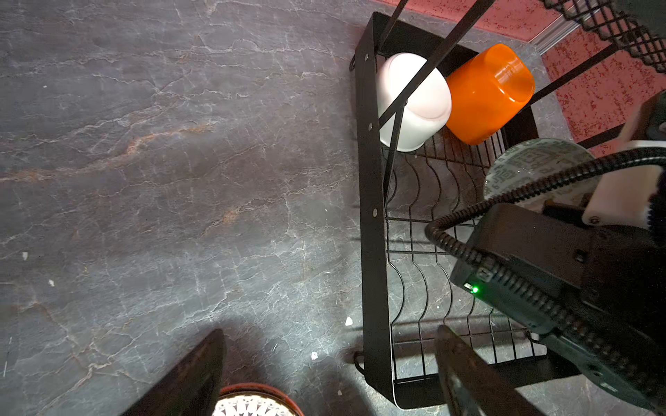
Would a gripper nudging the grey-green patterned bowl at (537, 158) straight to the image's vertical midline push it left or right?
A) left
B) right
A
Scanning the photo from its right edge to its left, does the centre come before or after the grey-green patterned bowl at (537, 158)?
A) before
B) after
B
